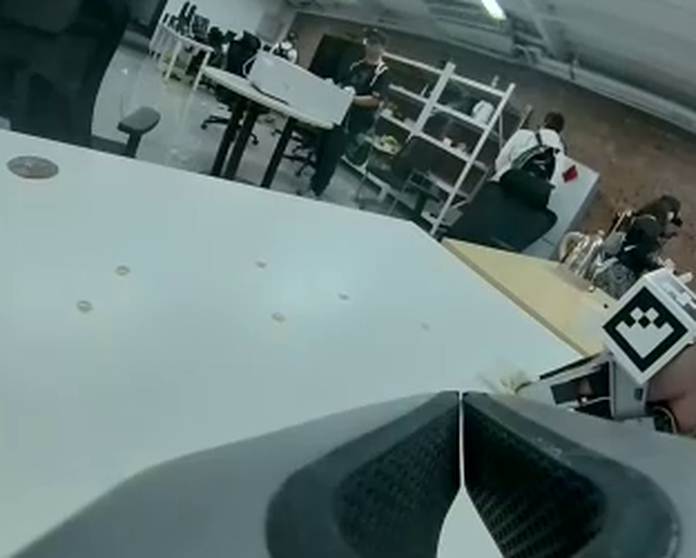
**Question:** In this picture, how far from the camera is the spot at pixel 583,1?
**Answer:** Around 6.3 feet.

**Question:** Find the depth of the spot at pixel 351,324.
**Answer:** Maybe 1.2 feet.

**Question:** From this vantage point, how far off is the spot at pixel 371,257?
**Answer:** I'd estimate 1.7 feet.

**Question:** How far back from the lens is the spot at pixel 427,487?
**Answer:** Looks like 0.3 feet.

**Question:** The spot at pixel 665,110 and the spot at pixel 610,119: which of them is farther from the lens?
**Answer:** The farther one is the spot at pixel 610,119.

**Question:** The spot at pixel 166,130 — depth?
**Answer:** The camera is 10.0 feet from the spot at pixel 166,130.

**Question:** Next, the distance between the spot at pixel 351,324 and the spot at pixel 166,130.
**Answer:** Estimated: 11.5 feet.

